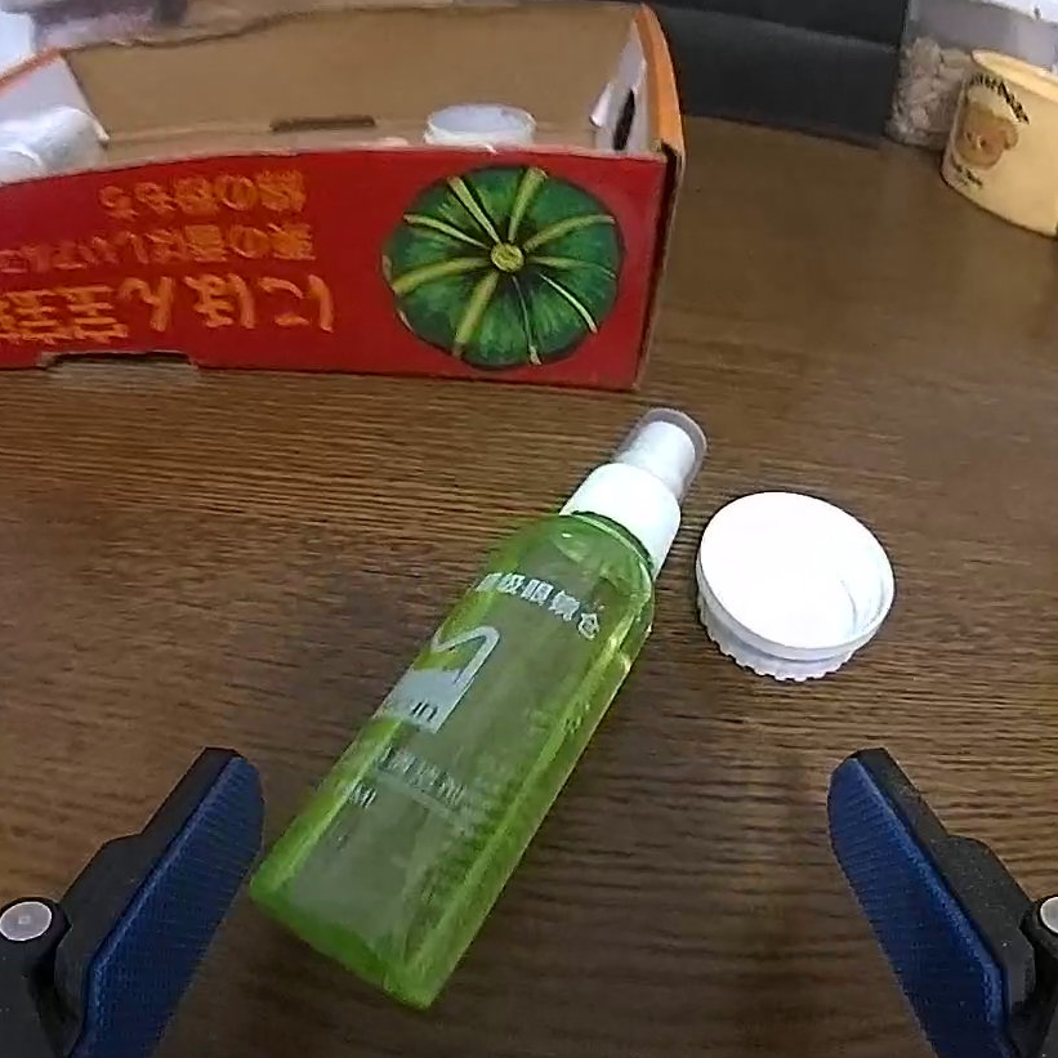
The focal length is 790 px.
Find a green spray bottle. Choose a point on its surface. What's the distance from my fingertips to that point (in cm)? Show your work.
Where the fingertips would meet: at (552, 753), depth ≈ 12.9 cm
Green spray bottle: at (389, 867), depth ≈ 9.7 cm
Ahead = object depth - fingertip depth = 9.7 - 12.9 = -3.2 cm
Right of the fingertips ≈ -2.2 cm
Down from the fingertips ≈ 0.8 cm
Total distance = √(ahead² + right² + down²) = √((-3.2)² + (-2.2)² + 0.8²) = 4.0 cm
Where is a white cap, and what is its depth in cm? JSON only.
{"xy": [798, 583], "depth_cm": 14.9}
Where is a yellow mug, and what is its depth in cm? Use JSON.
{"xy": [1041, 152], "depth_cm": 30.2}
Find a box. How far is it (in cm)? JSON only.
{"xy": [268, 210], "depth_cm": 17.4}
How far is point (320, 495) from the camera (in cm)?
18.3
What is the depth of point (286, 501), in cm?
18.2
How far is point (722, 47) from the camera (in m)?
0.365
